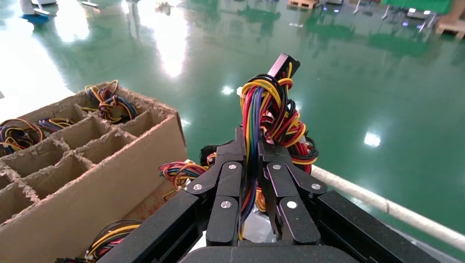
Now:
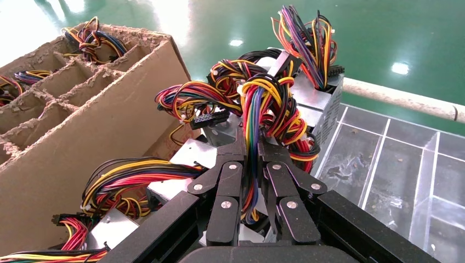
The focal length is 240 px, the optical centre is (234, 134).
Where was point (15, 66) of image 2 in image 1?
[39, 113]
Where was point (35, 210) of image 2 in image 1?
[38, 251]
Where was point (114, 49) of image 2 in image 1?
[128, 111]
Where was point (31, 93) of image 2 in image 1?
[50, 141]
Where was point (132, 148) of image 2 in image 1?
[127, 201]
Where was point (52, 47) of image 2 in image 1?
[74, 100]
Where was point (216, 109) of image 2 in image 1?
hidden
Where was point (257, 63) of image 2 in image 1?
hidden
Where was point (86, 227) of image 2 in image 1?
out of view
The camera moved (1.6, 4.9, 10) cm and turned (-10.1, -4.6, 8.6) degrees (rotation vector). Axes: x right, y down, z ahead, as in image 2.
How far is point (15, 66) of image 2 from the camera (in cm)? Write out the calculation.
Match in image 1: (39, 113)
Lens distortion: small
Without the rotation = (39, 113) rotated by (10.1, 4.6, -8.6) degrees = (62, 99)
Shift in x = 62 - 15 = 47 px
Pixels from centre = 62 - 234 = -172 px
Depth = (focal length * move right - pixels from centre * move ahead) / shift = (240 * 1.6 - (-172) * 10) / 47 = (384 - (-1720)) / 47 = 2104 / 47 = 44.8 cm
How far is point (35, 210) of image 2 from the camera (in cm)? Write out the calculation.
Match in image 1: (38, 251)
Lens distortion: small
Without the rotation = (38, 251) rotated by (10.1, 4.6, -8.6) degrees = (94, 220)
Shift in x = 94 - 35 = 59 px
Pixels from centre = 94 - 234 = -140 px
Depth = (focal length * move right - pixels from centre * move ahead) / shift = (240 * 1.6 - (-140) * 10) / 59 = (384 - (-1400)) / 59 = 1784 / 59 = 30.2 cm
